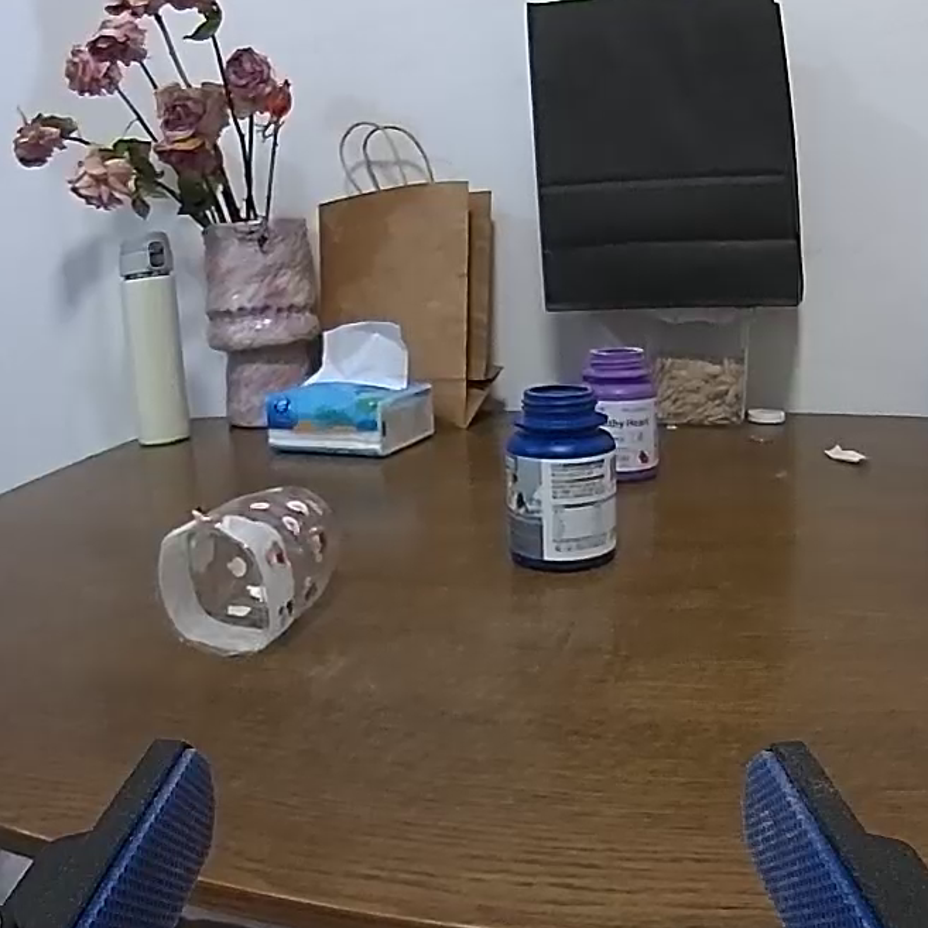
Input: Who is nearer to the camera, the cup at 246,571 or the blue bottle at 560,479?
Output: the cup
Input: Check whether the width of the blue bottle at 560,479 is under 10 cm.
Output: yes
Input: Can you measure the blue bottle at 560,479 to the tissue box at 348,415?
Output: 36.6 cm
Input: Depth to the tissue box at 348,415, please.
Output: 79.4 cm
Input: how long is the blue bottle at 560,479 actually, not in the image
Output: 10.5 cm
